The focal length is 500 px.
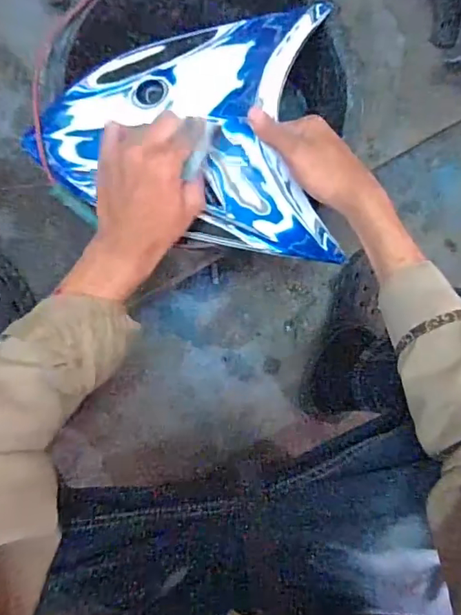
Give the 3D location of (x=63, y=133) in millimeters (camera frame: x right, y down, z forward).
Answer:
(-162, -173, 527)

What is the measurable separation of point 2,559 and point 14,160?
70.1 cm

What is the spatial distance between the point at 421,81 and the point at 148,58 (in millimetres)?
480

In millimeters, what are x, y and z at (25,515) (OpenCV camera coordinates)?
(-133, 138, 350)

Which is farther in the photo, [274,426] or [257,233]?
[274,426]

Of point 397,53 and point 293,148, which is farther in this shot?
point 397,53

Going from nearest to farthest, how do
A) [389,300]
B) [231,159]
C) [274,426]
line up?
[389,300] < [231,159] < [274,426]

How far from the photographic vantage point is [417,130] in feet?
2.63

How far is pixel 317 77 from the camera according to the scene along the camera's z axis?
64.8cm

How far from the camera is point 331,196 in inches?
17.80

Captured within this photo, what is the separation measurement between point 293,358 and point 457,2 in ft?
1.99

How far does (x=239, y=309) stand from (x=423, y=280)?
43.6 cm

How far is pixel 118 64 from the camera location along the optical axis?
536 millimetres

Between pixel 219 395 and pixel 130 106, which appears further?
pixel 219 395

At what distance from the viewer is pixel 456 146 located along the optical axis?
800 millimetres

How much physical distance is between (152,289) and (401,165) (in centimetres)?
45.2

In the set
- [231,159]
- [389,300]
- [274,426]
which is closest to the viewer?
[389,300]

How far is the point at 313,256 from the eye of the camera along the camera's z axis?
0.52 meters

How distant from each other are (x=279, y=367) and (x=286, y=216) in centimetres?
34.7

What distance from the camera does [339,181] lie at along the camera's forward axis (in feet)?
1.46

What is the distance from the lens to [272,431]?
78.3cm

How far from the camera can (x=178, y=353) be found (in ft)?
2.65

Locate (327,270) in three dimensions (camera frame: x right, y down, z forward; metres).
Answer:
(0.163, -0.061, 0.816)
